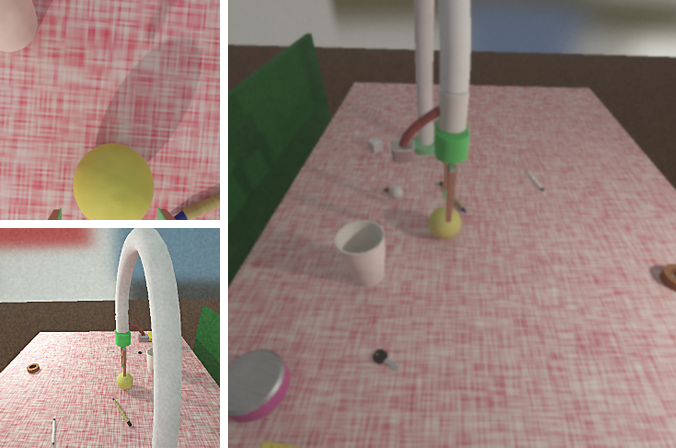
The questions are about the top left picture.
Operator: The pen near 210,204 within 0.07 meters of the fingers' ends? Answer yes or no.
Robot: No.
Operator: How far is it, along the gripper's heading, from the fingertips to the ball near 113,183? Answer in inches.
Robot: About 0.4 inches.
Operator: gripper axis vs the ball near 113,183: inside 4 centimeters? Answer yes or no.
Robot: Yes.
